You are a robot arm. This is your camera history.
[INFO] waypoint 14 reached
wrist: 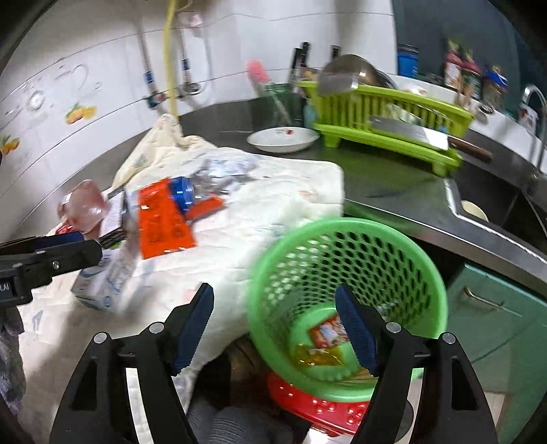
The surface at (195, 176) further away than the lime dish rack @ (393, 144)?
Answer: No
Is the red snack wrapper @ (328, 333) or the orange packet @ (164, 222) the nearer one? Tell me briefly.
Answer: Pretty sure it's the orange packet.
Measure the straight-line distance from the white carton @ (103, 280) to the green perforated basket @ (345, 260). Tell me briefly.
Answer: Roughly 15.2 in in a straight line.
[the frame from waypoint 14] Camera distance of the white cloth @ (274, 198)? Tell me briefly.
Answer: The camera is 12.8 in from the white cloth @ (274, 198).
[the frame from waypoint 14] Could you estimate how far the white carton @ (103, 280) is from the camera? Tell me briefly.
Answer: About 7.2 in.
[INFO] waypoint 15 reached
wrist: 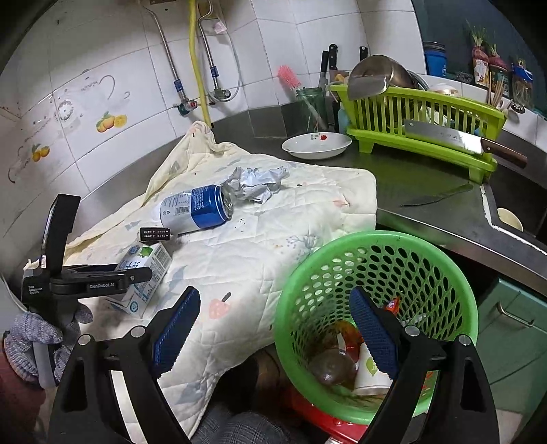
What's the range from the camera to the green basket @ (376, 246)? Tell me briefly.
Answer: It's roughly 12.3 in from the lens.
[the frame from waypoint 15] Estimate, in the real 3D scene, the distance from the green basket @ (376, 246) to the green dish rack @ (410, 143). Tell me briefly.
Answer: Looks like 10.1 in.
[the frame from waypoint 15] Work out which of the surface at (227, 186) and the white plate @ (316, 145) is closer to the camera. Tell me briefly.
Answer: I'd say the surface at (227, 186).
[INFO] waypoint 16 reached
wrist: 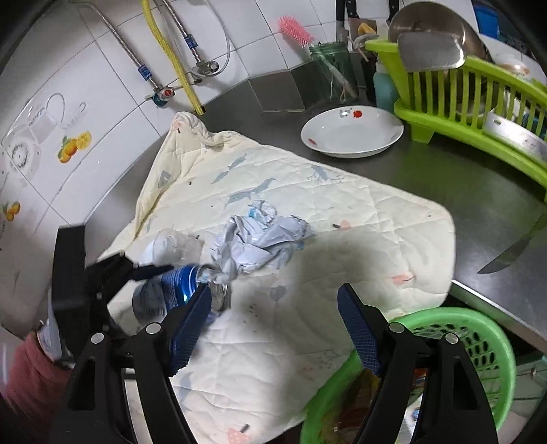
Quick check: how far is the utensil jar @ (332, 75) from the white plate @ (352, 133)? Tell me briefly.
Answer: Around 8.5 in, point to point.
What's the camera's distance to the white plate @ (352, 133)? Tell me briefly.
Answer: Looks like 13.5 in.
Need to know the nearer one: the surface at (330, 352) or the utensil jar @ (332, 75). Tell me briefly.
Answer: The surface at (330, 352) is nearer the lens.
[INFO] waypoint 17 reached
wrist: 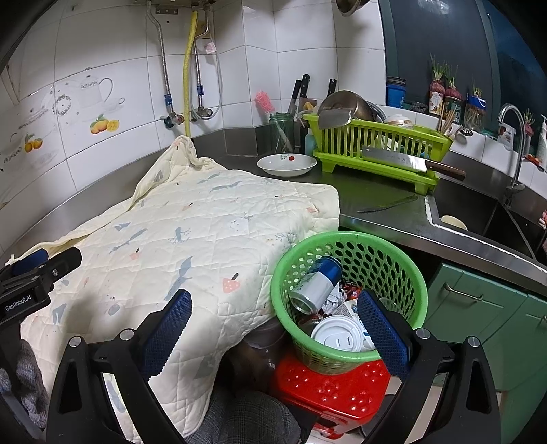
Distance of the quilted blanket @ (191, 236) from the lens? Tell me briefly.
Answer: Roughly 14.9 in.
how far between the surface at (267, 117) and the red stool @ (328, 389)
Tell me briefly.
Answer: About 36.4 in.
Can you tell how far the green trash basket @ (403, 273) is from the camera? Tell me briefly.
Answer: Estimated at 13.5 in.
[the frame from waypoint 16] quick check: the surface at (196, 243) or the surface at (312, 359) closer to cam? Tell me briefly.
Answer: Should be the surface at (312, 359).
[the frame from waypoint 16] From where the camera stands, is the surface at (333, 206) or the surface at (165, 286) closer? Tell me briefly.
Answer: The surface at (165, 286).
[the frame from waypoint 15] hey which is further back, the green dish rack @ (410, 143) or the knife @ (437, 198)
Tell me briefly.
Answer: That would be the green dish rack.
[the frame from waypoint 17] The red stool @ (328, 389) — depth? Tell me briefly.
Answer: I'd say 14.5 in.
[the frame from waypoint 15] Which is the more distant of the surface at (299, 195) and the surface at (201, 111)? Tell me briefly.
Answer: It's the surface at (201, 111).
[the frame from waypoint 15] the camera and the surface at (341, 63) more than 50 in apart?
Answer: No
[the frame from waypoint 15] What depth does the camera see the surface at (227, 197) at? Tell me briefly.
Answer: 12.4 in.
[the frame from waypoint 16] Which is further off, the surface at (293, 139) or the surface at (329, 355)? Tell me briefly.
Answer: The surface at (293, 139) is the more distant one.
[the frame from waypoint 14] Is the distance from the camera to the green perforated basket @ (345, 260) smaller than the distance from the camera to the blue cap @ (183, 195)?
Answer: No
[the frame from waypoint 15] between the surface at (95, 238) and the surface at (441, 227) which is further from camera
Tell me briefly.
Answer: The farther one is the surface at (95, 238).
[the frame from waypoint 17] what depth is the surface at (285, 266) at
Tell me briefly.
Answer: 14.2 in or so.
